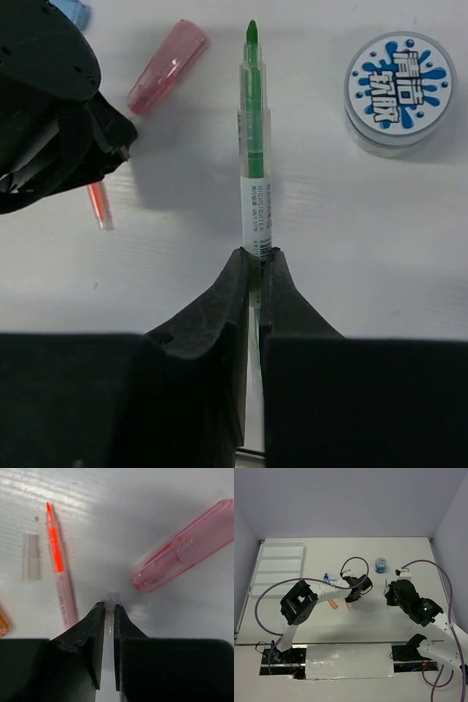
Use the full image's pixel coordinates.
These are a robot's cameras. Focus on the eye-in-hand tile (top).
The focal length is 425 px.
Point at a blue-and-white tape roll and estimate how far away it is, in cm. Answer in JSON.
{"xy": [398, 92], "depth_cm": 24.3}
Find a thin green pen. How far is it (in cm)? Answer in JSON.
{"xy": [257, 134], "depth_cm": 12.7}
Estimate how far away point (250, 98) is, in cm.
12.3
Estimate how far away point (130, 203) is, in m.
0.35
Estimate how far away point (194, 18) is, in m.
0.34
